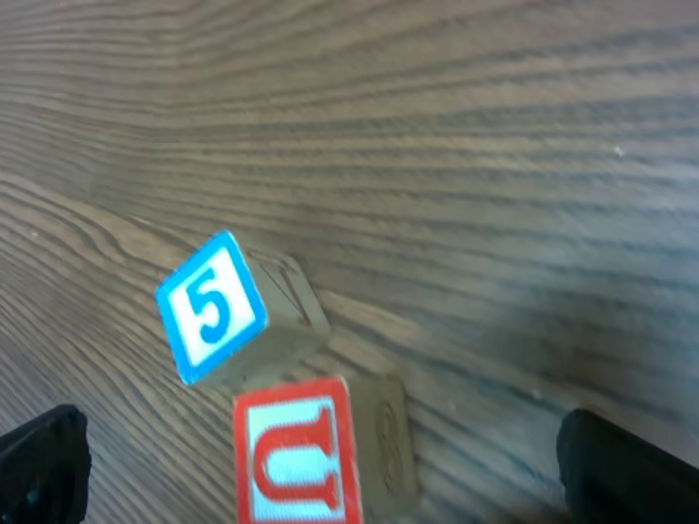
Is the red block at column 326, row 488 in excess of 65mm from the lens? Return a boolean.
True
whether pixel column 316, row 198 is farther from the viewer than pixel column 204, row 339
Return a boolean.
True
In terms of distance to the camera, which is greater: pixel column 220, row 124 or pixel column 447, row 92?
Pixel column 220, row 124 is the more distant one.
